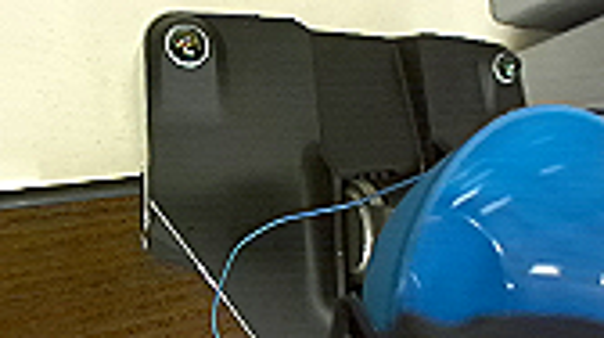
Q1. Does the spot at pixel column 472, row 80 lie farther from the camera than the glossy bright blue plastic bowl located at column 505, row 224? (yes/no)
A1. Yes

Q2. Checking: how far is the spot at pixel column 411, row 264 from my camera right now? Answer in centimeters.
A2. 15.0

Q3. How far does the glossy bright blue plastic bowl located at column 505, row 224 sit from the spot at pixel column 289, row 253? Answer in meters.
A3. 0.274

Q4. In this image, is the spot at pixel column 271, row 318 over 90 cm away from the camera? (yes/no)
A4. No

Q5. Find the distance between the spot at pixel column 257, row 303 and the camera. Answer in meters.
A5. 0.392

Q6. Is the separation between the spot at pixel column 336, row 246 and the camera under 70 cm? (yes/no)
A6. Yes

